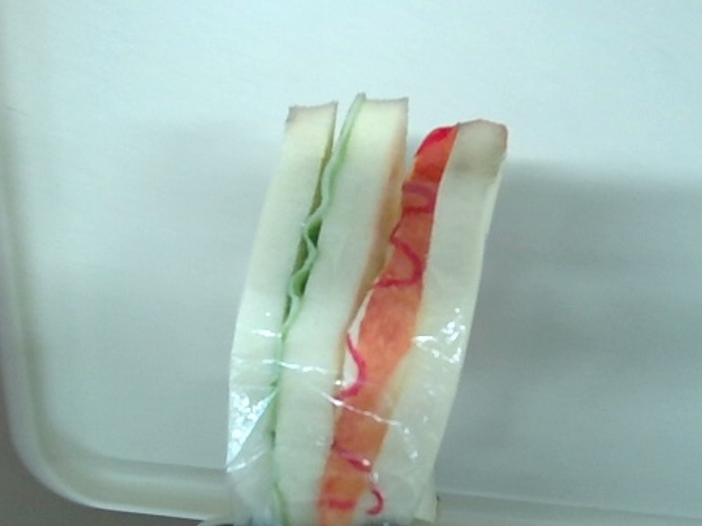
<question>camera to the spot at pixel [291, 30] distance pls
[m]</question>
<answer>0.203 m</answer>
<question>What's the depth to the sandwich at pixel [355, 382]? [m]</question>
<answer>0.103 m</answer>
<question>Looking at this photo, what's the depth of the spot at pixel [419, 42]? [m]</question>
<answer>0.199 m</answer>
